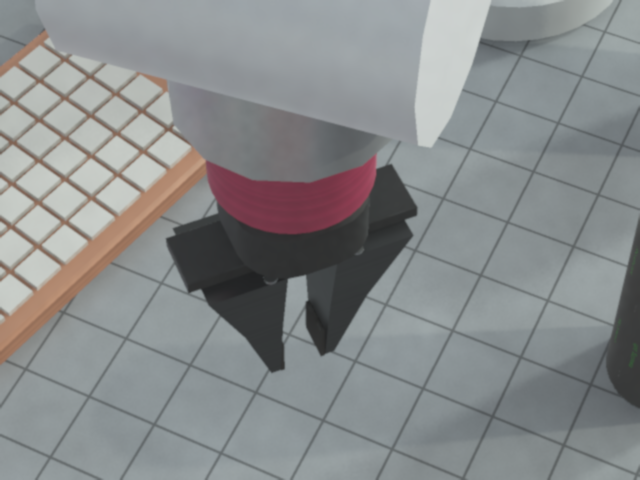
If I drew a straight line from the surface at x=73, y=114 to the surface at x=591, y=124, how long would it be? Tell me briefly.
Straight line: 273 mm.
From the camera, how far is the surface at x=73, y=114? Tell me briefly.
Depth: 847 mm.
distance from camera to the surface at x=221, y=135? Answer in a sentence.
That's 509 mm.
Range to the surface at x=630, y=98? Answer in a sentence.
I'd say 866 mm.
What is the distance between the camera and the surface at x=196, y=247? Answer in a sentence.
It's about 593 mm away.
